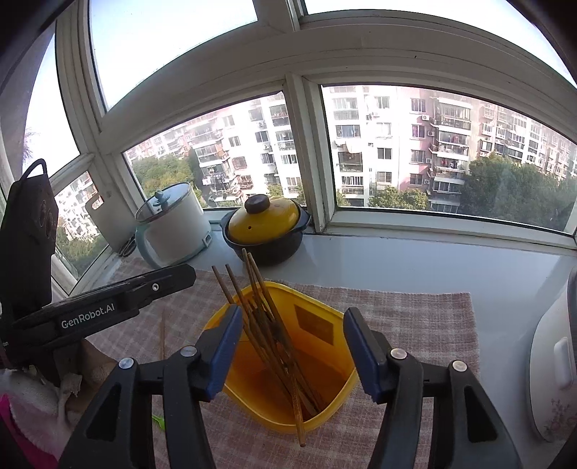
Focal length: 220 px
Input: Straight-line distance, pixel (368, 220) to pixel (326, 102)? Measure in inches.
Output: 10.6 inches
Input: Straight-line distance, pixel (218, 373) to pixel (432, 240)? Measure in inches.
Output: 19.1 inches
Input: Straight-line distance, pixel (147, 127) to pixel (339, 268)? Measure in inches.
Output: 22.9 inches
